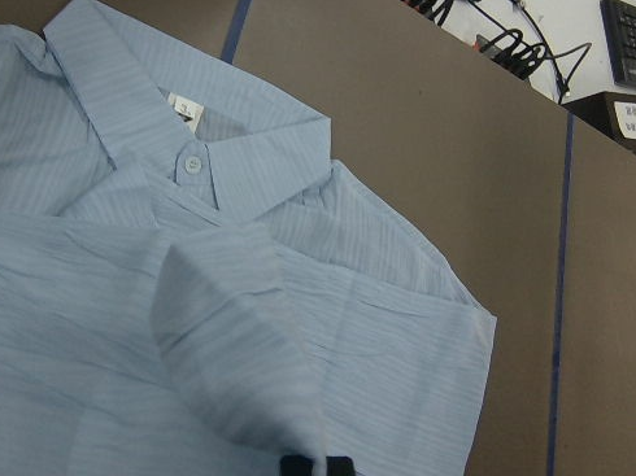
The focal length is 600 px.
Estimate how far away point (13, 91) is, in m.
0.35
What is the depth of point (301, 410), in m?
0.18
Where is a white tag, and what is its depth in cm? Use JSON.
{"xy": [632, 119], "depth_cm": 83.1}
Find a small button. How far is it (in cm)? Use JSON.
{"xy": [191, 164], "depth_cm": 39.9}
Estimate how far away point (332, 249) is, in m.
0.45
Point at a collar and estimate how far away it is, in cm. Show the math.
Pixel: (120, 61)
Edge pixels: (56, 59), (314, 183)
Span in the image = √((314 − 56)² + (183 − 59)²) = 286 px
Real span ≈ 19.5 cm
Distance = focal length × real span / span in the image = 600 × 19.5 / 286 = 40.9 cm
